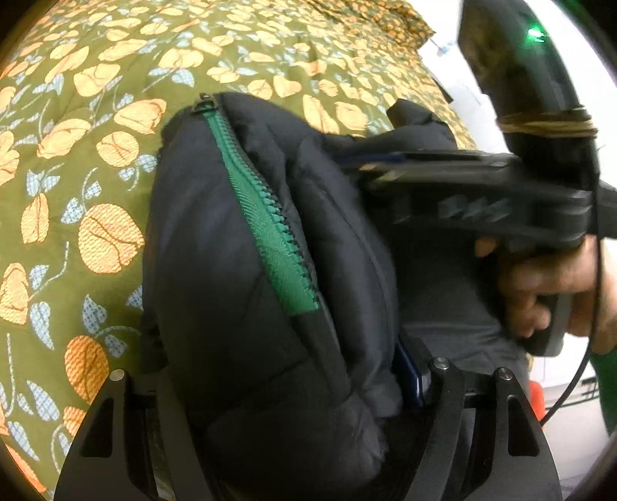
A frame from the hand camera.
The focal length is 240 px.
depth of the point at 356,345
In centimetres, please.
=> 7.5 centimetres
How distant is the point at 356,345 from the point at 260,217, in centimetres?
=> 5.5 centimetres
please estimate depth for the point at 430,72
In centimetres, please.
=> 115.4 centimetres
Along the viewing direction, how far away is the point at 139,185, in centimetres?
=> 10.6 centimetres
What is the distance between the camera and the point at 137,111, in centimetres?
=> 11.3 centimetres
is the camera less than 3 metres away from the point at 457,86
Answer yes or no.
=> Yes
